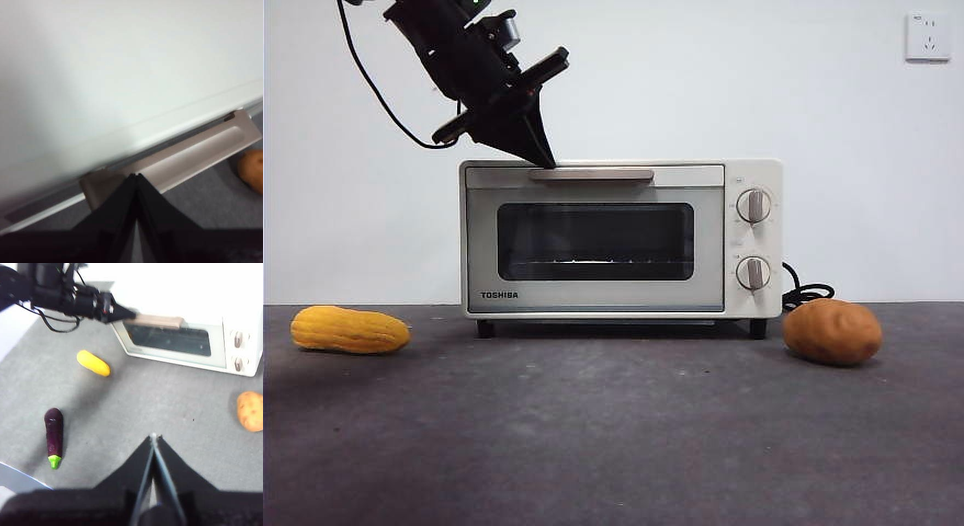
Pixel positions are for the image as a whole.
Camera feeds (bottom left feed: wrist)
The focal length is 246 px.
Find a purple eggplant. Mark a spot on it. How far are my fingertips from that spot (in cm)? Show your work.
Where the fingertips would meet: pixel (155, 441), depth ≈ 13.4 cm
Purple eggplant: pixel (54, 437), depth ≈ 61.9 cm
Forward = object depth − fingertip depth = 61.9 − 13.4 = 48.5 cm
Right of the fingertips ≈ -25.5 cm
Down from the fingertips ≈ 8.3 cm
Straight-line distance = √(forward² + right² + down²) = √(48.5² + (-25.5)² + 8.3²) = 55.4 cm
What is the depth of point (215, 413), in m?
0.576
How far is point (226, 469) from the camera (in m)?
0.504
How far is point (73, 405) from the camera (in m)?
0.703
